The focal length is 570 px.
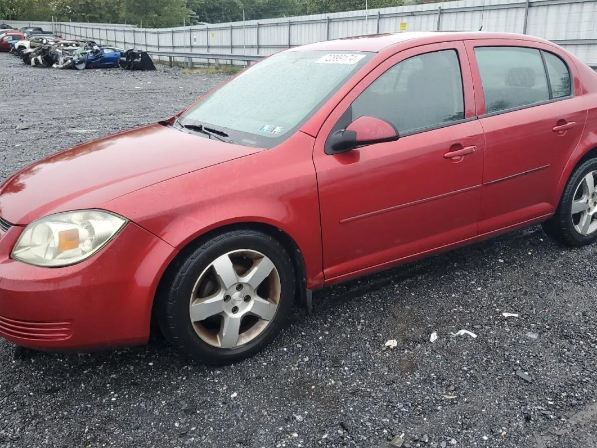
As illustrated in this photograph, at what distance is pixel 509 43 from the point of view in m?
3.90

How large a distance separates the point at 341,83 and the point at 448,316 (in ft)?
5.08

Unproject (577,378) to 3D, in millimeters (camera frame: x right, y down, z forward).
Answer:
(1382, 766, 2799)

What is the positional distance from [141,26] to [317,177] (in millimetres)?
61286

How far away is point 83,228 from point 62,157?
1.00 meters

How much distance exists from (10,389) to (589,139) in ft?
13.2

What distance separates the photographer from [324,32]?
25290mm

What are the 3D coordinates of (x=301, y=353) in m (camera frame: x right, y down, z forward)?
(0.02, 0.71, 3.12)

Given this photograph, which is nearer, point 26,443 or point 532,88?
point 26,443

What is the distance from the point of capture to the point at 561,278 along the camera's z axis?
395 cm

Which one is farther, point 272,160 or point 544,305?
point 544,305

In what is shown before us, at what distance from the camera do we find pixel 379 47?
344 centimetres

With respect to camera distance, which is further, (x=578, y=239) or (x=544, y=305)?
(x=578, y=239)

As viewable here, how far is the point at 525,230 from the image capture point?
494 cm

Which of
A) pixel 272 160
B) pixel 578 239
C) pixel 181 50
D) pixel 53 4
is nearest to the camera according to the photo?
pixel 272 160

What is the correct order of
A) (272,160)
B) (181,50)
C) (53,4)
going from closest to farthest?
1. (272,160)
2. (181,50)
3. (53,4)

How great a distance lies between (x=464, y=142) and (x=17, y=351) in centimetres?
287

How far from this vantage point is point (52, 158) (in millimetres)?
3404

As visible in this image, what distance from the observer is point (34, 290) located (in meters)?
2.51

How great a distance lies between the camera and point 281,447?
2403 mm

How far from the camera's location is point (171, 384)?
9.36 feet

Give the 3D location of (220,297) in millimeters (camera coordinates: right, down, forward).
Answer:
(-386, 362, 2812)

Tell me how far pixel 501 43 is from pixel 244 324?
2587mm
